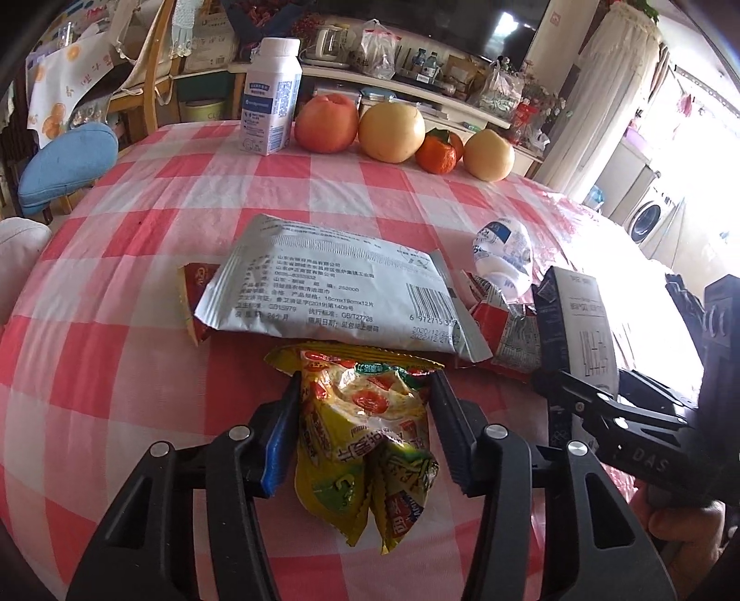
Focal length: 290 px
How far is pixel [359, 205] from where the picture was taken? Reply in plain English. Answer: Pixel [359, 205] has a depth from the camera of 23.9cm.
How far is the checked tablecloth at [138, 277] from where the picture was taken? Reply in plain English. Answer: The checked tablecloth at [138, 277] has a depth from the camera of 13.7cm.
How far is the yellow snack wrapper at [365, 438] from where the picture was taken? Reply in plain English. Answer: The yellow snack wrapper at [365, 438] has a depth from the camera of 8.3cm.
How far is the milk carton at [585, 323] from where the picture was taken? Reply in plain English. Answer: The milk carton at [585, 323] has a depth from the camera of 14.4cm.
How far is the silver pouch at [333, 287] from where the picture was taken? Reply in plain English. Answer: The silver pouch at [333, 287] has a depth from the camera of 12.5cm.
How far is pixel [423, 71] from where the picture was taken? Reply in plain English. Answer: Pixel [423, 71] has a depth from the camera of 109.0cm.
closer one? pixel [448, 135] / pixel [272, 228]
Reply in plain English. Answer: For pixel [448, 135] versus pixel [272, 228], closer to the camera is pixel [272, 228].
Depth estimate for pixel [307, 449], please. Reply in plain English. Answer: The camera is separated from pixel [307, 449] by 9.0cm.
